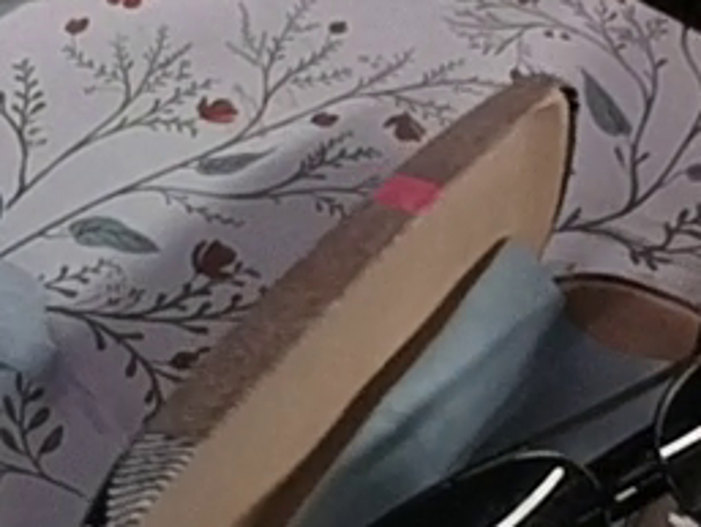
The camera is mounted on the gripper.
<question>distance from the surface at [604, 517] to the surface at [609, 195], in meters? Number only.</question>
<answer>0.142</answer>
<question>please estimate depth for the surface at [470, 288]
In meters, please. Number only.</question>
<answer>0.200</answer>
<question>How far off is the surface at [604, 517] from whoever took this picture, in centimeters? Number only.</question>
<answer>15.9</answer>
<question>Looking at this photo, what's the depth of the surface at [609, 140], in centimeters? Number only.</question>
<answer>29.6</answer>
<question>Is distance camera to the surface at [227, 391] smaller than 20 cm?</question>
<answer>Yes</answer>
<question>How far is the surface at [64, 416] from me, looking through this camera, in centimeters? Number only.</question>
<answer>19.8</answer>
